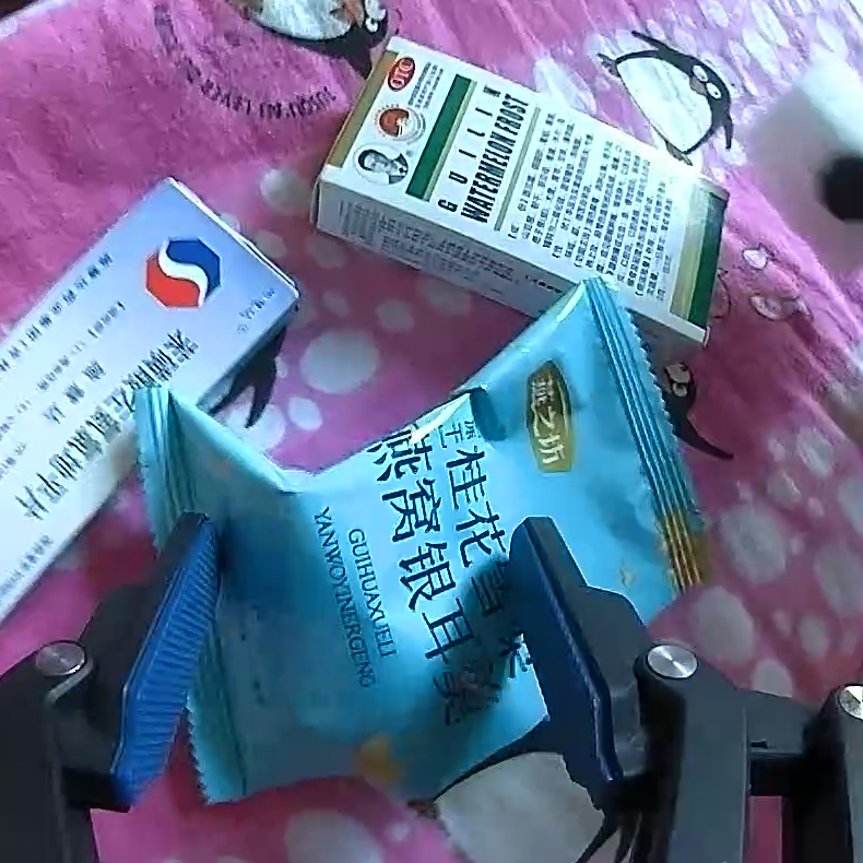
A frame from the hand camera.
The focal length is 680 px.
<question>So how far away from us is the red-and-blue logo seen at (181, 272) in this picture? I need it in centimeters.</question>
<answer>15.3 centimeters</answer>
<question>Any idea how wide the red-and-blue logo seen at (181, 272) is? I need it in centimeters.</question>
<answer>1.8 centimeters</answer>
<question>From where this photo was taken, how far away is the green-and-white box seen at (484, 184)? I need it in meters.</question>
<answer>0.156 meters</answer>
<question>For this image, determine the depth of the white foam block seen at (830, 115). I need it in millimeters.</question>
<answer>145 millimeters</answer>
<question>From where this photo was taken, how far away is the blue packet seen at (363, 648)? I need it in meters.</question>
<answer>0.107 meters</answer>
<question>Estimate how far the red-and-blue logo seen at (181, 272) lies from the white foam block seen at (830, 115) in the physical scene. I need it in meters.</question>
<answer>0.180 meters</answer>
